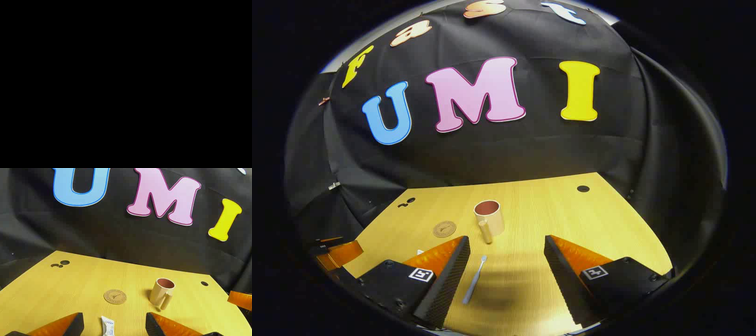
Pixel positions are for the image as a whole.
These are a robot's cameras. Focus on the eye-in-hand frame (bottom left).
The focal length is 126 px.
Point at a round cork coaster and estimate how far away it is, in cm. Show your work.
Position in the image: (115, 296)
Endpoints: (103, 296), (126, 296)
Apparent span = 126 − 103 = 23 px
Actual span ≈ 9.1 cm
Distance = focal length × actual span ÷ apparent span = 126 × 9.1 ÷ 23 = 49.9 cm
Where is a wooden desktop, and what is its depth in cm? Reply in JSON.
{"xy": [53, 295], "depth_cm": 42.0}
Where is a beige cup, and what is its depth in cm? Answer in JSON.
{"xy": [162, 292], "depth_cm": 43.3}
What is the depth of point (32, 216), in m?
0.60
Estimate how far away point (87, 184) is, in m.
0.52
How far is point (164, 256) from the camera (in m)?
0.72
